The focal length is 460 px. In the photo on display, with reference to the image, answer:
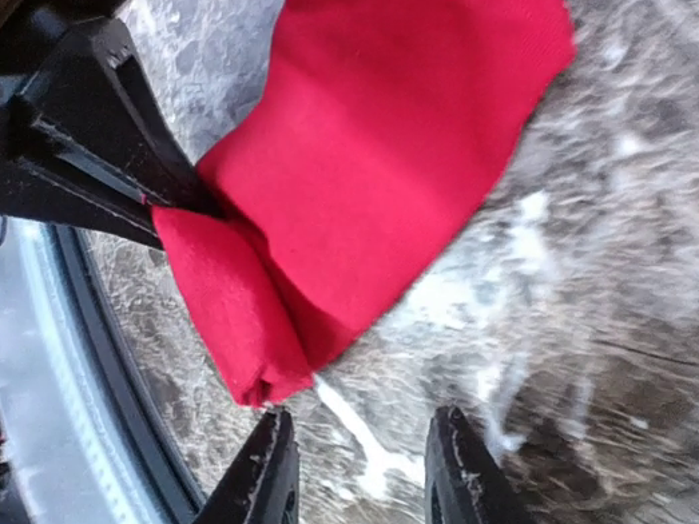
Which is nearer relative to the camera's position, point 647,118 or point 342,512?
point 647,118

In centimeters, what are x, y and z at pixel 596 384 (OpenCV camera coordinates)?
(5.3, 2.6, 8.6)

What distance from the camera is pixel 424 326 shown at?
0.365ft

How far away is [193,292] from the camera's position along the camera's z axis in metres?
0.13

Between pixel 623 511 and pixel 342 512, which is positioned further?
pixel 342 512

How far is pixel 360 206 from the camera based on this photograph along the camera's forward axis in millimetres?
114

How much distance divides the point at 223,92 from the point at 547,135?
0.12m

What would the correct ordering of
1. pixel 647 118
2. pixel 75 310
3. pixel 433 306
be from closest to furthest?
pixel 647 118, pixel 433 306, pixel 75 310

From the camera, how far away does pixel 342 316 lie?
0.12 meters

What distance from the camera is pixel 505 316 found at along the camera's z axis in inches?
3.88

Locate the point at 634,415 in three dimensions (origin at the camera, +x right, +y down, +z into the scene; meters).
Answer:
(0.060, 0.032, 0.081)

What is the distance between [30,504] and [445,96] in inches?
27.03

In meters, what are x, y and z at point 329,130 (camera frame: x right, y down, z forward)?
(-0.005, -0.034, 0.116)

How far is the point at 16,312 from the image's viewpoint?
36.5 cm

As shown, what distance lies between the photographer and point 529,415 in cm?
9.5

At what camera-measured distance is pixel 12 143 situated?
8.8cm

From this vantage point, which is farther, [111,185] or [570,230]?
[111,185]

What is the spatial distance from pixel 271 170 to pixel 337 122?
0.083 feet

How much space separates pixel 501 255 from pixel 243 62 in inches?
4.42

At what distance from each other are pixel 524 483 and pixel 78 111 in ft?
0.45

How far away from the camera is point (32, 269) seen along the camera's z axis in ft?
1.02

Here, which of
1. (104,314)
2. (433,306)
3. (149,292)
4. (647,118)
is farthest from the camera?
(104,314)

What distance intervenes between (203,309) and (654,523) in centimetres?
12.9
